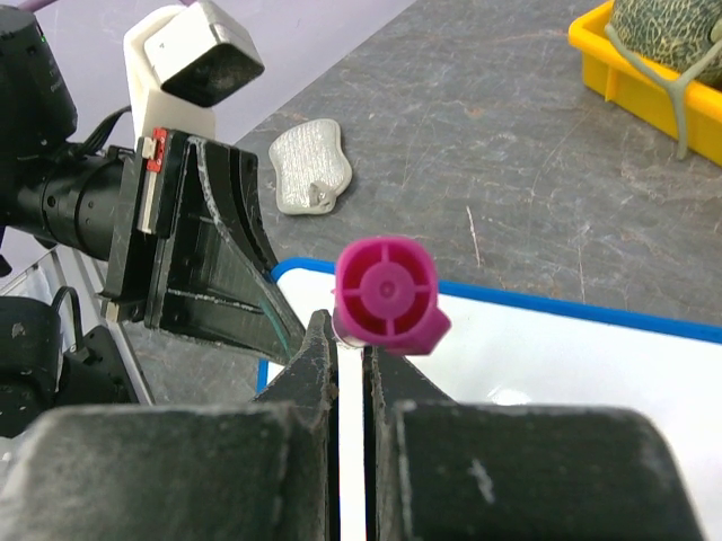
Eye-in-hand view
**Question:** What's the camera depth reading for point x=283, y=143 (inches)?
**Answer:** 20.9 inches

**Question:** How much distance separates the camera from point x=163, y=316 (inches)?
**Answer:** 8.6 inches

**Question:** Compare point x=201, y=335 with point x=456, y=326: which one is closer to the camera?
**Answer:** point x=456, y=326

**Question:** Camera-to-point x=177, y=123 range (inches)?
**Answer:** 8.6 inches

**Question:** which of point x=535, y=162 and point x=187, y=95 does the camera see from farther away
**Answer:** point x=535, y=162

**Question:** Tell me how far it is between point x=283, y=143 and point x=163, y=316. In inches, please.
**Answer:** 14.1 inches

